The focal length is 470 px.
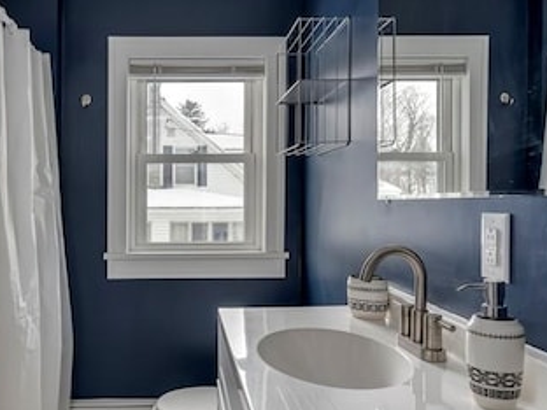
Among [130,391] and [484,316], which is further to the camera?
[130,391]

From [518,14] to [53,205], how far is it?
173 cm

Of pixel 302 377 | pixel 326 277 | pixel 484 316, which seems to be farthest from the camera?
pixel 326 277

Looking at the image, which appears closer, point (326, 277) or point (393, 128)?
point (393, 128)

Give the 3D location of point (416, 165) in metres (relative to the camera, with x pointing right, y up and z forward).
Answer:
(0.36, 0.11, 1.37)

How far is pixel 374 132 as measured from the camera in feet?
5.35

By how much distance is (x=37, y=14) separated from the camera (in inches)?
80.8

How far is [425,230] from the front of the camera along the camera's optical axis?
4.56 feet

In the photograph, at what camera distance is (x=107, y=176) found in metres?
2.21

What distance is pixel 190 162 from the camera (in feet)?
7.75

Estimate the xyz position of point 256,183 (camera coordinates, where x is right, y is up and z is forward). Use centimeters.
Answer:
(-11, 11, 242)

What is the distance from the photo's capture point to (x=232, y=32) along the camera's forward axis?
2348 millimetres

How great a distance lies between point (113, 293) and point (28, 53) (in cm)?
117

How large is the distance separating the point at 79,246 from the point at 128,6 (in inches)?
47.5

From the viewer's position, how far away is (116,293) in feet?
7.31

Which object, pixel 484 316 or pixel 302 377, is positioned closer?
pixel 484 316

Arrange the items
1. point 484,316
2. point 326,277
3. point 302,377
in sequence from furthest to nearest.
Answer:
point 326,277, point 302,377, point 484,316

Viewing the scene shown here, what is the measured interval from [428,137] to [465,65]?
20 cm

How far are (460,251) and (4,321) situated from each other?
1.48m

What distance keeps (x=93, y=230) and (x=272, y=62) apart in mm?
1210

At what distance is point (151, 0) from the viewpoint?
2.26 meters

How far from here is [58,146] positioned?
2.14m

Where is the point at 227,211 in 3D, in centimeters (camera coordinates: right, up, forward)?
(-26, -3, 242)
